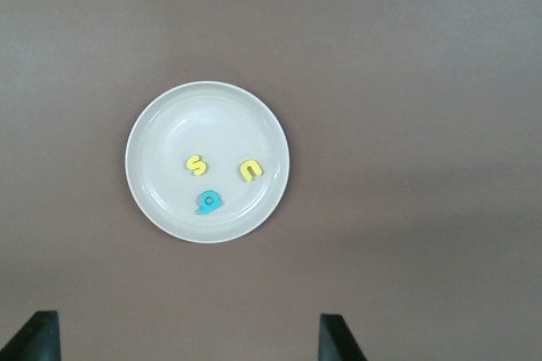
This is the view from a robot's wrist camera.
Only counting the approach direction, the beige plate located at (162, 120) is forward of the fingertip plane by 38.8 cm.
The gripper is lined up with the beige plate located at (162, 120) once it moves 5.8 cm to the left and 6.7 cm up.
